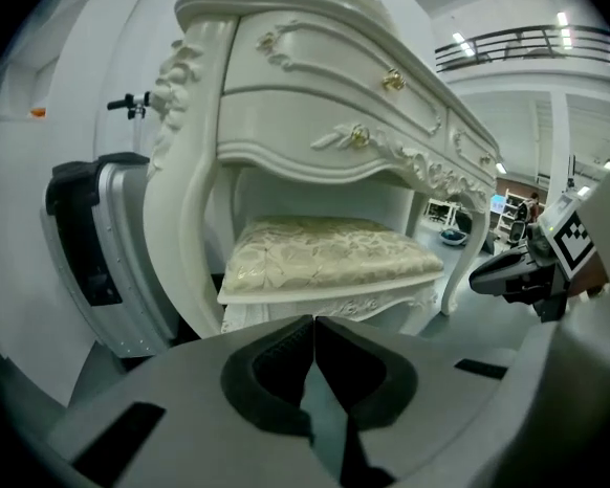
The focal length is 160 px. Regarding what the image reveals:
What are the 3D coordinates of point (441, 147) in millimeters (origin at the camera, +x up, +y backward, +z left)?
(197, -227, -278)

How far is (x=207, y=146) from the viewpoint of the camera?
137mm

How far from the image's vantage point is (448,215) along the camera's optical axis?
4.281 meters

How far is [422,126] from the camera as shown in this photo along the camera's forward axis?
7.62 inches

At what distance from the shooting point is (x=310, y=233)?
0.810ft

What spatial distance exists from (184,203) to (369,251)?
23.1cm

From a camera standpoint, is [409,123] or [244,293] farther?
[409,123]

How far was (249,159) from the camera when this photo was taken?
149mm

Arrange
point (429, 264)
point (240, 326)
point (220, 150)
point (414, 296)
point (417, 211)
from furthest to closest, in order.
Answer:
point (417, 211) → point (414, 296) → point (429, 264) → point (240, 326) → point (220, 150)

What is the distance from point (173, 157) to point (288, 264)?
0.170 meters

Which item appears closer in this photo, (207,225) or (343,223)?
(343,223)

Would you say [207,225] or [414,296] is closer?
[414,296]

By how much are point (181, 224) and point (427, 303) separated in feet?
1.330

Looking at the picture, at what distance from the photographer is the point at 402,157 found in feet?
0.652

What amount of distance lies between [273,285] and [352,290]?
94 mm

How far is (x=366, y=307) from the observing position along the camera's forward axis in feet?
0.689

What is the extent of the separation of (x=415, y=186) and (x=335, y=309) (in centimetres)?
27.6

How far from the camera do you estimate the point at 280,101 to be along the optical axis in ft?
0.408

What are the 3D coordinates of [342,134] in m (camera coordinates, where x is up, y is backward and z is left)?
(0.121, -0.150, -0.040)

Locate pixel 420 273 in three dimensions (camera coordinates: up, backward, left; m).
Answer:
(-0.047, -0.208, -0.177)

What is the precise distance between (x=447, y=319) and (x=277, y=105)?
3.182ft

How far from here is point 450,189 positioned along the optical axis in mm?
267

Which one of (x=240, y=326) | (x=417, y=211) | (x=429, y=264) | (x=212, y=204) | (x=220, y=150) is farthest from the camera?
(x=417, y=211)
